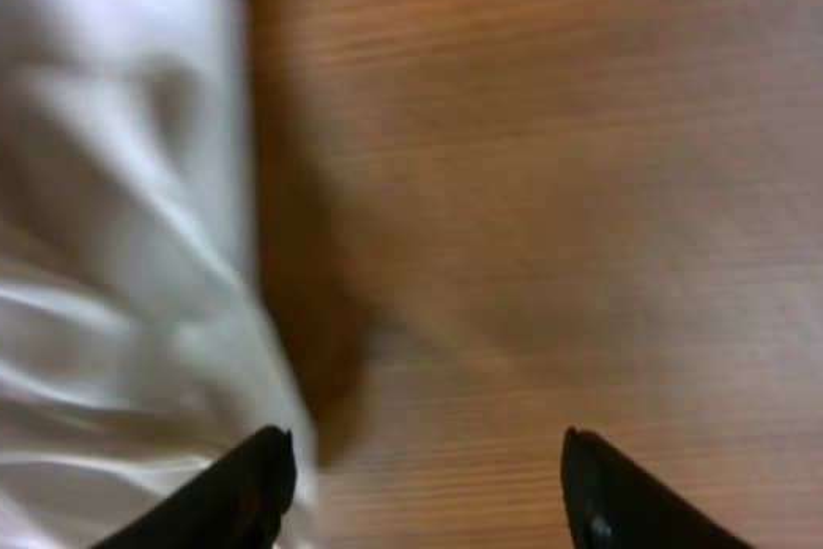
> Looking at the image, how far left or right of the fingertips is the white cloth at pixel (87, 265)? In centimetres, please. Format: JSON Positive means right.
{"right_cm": -9.9}
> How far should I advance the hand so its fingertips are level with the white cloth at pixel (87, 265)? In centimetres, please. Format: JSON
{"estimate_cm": 6.1}
